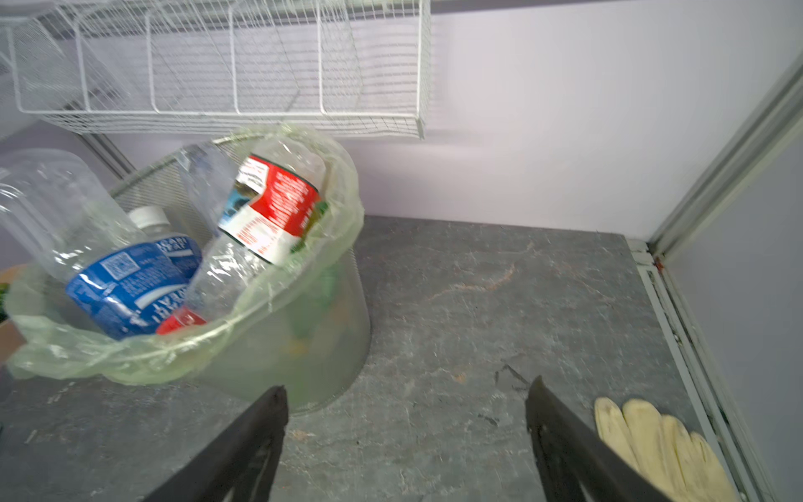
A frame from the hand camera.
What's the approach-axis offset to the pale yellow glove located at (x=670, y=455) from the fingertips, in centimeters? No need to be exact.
13 centimeters
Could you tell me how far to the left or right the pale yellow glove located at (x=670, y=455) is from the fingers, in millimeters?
Right: 320 millimeters
